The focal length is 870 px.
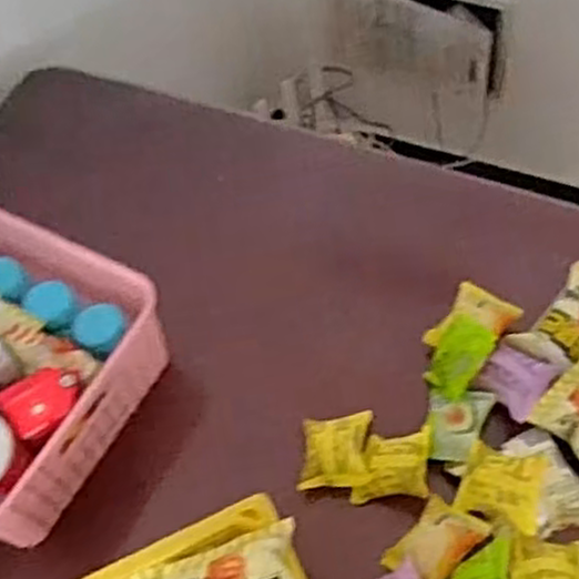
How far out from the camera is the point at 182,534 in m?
0.635

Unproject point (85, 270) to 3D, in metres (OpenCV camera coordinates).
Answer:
(-0.170, -0.016, 0.749)

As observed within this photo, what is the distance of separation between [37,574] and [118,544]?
0.254 ft

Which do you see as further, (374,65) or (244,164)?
(374,65)

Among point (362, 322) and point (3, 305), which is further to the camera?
point (362, 322)

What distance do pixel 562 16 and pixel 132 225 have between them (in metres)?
0.795

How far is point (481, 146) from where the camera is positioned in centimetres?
150.4

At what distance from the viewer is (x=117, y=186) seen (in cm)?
91.7

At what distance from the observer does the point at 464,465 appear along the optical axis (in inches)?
27.38

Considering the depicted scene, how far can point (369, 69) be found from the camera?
4.905 feet

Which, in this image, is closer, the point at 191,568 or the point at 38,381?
the point at 191,568

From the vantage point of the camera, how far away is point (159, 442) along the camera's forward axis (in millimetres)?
897

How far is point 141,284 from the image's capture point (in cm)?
73.2

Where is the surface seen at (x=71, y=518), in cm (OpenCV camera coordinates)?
(-21.3, 22.6, 86.9)

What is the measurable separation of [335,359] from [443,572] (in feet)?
1.148

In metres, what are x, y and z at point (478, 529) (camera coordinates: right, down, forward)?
(0.149, 0.190, 0.670)

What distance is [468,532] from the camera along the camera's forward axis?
2.192 ft

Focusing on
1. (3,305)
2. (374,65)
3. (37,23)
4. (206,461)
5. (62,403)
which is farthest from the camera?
(374,65)

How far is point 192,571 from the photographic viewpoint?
62.0cm

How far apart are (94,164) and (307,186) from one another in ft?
0.732

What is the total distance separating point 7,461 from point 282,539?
0.215 m

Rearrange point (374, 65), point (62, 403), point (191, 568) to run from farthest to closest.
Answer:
point (374, 65), point (62, 403), point (191, 568)

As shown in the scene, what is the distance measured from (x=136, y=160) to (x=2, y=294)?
22.6cm
